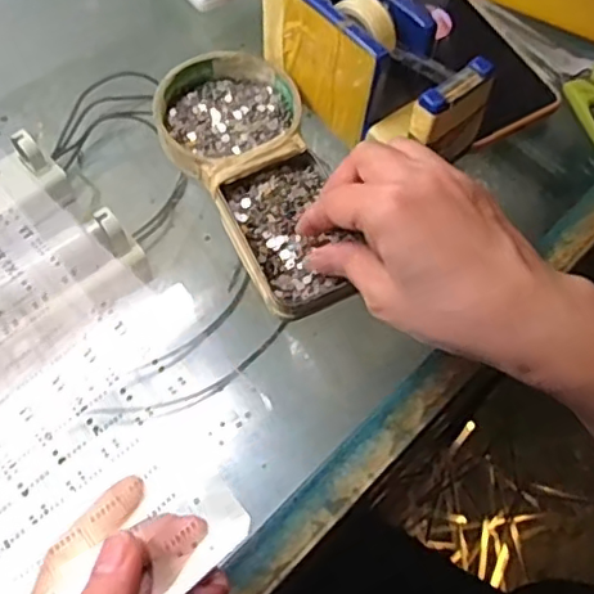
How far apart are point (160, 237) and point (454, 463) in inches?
28.59

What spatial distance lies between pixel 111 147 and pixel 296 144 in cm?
29.8

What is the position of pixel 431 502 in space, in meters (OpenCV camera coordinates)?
(0.205, 0.309, 1.134)

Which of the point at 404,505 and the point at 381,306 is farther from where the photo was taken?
the point at 404,505

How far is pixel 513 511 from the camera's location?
1136 millimetres

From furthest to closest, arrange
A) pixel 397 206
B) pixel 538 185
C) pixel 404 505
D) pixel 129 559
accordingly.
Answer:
pixel 404 505, pixel 538 185, pixel 397 206, pixel 129 559

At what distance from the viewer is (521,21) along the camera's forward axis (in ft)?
1.572

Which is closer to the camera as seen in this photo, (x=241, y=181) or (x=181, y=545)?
(x=181, y=545)

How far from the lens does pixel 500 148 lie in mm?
639

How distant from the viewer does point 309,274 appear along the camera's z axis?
1.252 feet

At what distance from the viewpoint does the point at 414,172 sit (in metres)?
0.314

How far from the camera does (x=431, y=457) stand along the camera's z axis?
115.1 cm

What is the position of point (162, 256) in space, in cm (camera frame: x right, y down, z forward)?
(-10.9, -3.4, 58.4)

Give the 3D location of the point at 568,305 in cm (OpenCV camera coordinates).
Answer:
(11.0, 0.3, 29.4)

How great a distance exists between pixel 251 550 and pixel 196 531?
0.060 m

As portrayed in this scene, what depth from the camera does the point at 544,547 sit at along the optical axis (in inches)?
44.30

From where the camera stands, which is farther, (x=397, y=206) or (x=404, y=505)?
(x=404, y=505)

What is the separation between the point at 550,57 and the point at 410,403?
0.261m

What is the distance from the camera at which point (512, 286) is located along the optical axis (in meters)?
0.292

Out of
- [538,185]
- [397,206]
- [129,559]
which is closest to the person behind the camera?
[129,559]

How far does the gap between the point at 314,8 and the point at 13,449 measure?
0.256 m

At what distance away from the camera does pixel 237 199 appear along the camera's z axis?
1.308 ft

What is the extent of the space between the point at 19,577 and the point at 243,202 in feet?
0.682
